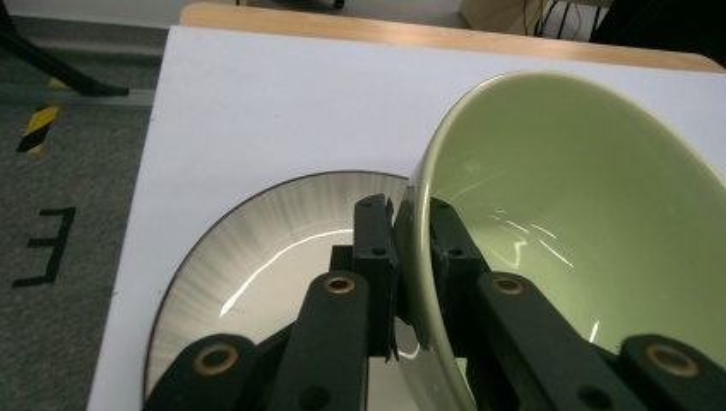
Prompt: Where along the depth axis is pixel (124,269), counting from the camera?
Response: I'd estimate 6.9 in.

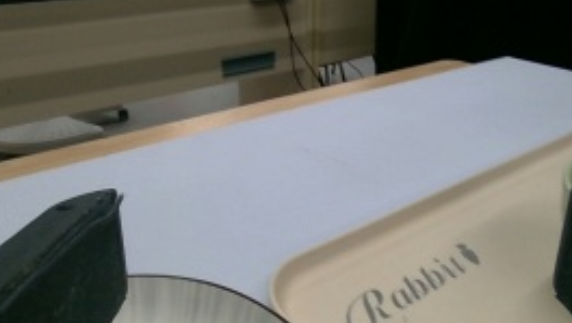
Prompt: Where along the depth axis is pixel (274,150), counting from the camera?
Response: I'd estimate 16.1 in.

